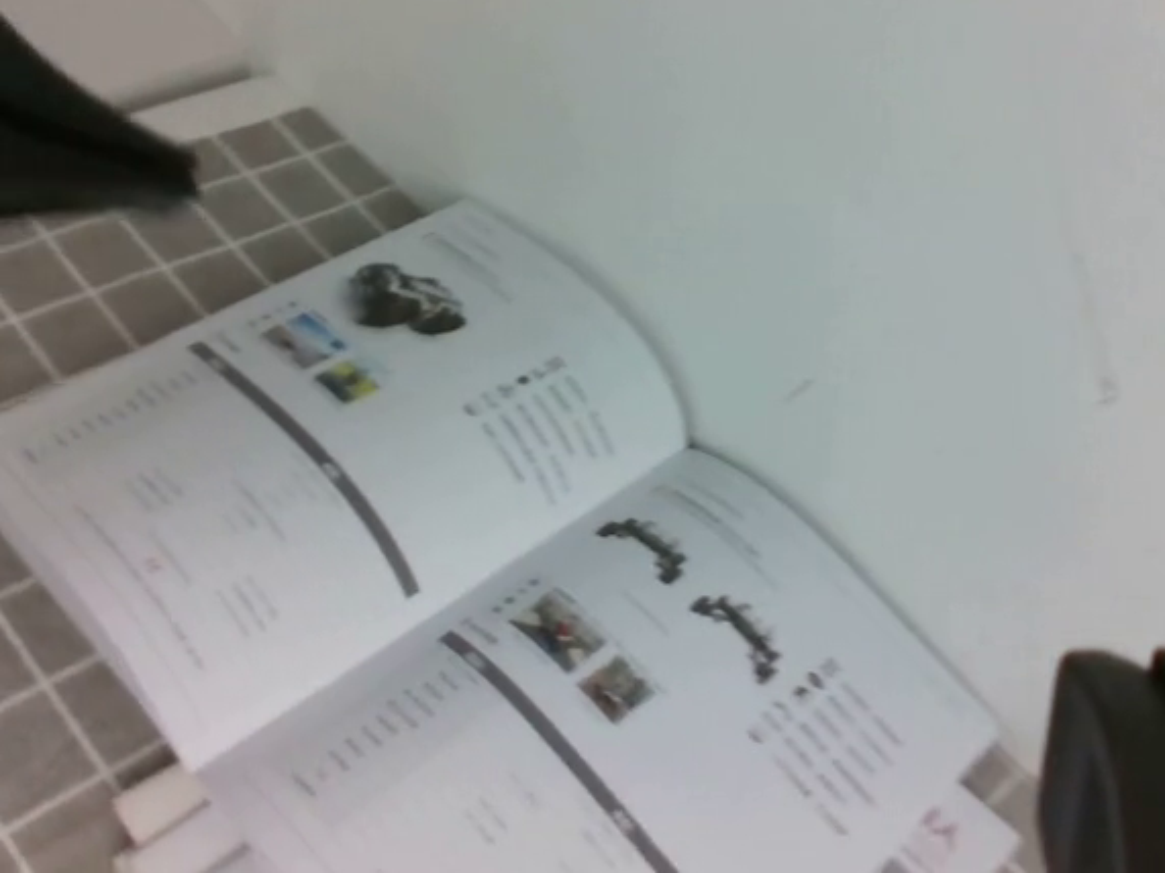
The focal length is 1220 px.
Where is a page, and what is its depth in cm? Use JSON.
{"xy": [256, 496], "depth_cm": 53.8}
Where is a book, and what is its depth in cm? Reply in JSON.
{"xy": [392, 531], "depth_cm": 54.7}
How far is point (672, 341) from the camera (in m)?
0.631
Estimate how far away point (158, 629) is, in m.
0.486
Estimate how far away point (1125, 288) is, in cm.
44.7
